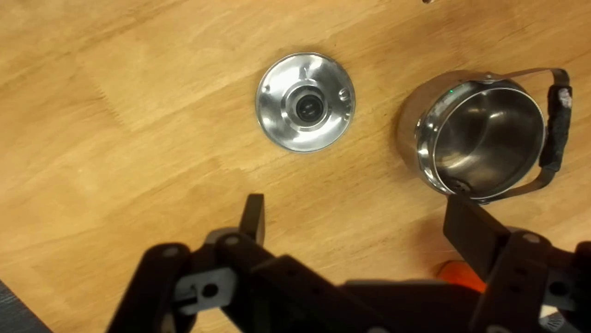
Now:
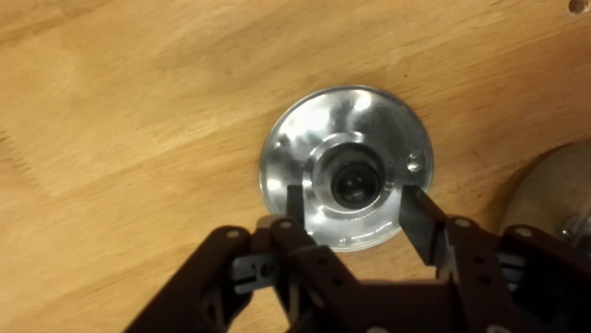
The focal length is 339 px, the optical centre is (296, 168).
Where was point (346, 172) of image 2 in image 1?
[303, 100]
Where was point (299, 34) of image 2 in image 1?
[272, 24]
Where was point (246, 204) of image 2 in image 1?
[248, 128]
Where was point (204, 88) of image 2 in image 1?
[219, 59]
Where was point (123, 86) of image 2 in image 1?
[172, 61]
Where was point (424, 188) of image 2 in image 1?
[351, 111]
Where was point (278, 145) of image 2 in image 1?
[265, 90]
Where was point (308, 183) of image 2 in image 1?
[283, 110]
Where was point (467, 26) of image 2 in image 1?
[366, 14]
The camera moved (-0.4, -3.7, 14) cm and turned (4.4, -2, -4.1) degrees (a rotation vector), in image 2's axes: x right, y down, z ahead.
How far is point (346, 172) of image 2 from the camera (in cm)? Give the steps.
Match in image 1: (303, 100)
Lens distortion: small
With the camera's turn undone = (303, 100) rotated by (-4.4, 2, 4.1) degrees = (319, 128)
Disparity in y = 128 - 172 = -44 px
Pixels from centre = 128 - 168 = -40 px
Depth = (focal length * move down - pixels from centre * move ahead) / disparity = (339 * (-3.7) - (-40) * 14) / (-44) = (-1254.3 - (-560)) / (-44) = -694.3 / (-44) = 15.8 cm
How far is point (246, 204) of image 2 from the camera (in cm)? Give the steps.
Match in image 1: (248, 128)
Lens distortion: small
With the camera's turn undone = (248, 128) rotated by (-4.4, 2, 4.1) degrees = (262, 151)
Disparity in y = 151 - 204 = -53 px
Pixels from centre = 151 - 168 = -17 px
Depth = (focal length * move down - pixels from centre * move ahead) / disparity = (339 * (-3.7) - (-17) * 14) / (-53) = (-1254.3 - (-238)) / (-53) = -1016.3 / (-53) = 19.2 cm
